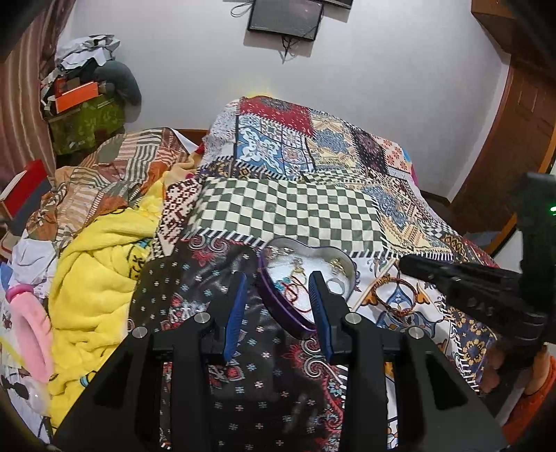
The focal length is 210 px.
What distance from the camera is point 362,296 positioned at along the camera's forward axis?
0.743ft

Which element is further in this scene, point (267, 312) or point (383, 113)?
point (383, 113)

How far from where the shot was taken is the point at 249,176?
0.442m

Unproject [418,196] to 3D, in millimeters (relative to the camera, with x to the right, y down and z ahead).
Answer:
(490, -95, 632)

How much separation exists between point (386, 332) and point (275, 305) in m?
0.120

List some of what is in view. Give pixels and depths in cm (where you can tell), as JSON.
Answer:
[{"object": "yellow blanket", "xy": [101, 278], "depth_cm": 21.0}, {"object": "purple heart-shaped tin", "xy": [278, 298], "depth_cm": 17.3}, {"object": "wooden door", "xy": [514, 138]}, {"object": "red thread bracelet", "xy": [295, 290]}, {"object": "pink headband", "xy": [31, 323]}, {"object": "patchwork bedspread", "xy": [288, 212], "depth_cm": 28.5}]

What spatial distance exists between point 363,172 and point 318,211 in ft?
1.266

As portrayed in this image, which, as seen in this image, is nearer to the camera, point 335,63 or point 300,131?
point 300,131

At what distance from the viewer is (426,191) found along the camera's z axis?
1.832 meters

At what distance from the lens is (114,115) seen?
3.156ft

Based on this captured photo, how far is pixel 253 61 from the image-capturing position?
102.3 centimetres

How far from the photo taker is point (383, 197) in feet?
1.109

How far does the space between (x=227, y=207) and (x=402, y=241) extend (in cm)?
25.5

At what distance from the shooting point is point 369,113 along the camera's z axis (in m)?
1.293

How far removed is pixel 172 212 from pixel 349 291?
0.265 meters

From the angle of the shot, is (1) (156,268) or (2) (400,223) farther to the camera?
(2) (400,223)

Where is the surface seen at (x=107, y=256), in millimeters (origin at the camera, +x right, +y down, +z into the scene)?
(-246, 46, 232)

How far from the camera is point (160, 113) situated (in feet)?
3.885
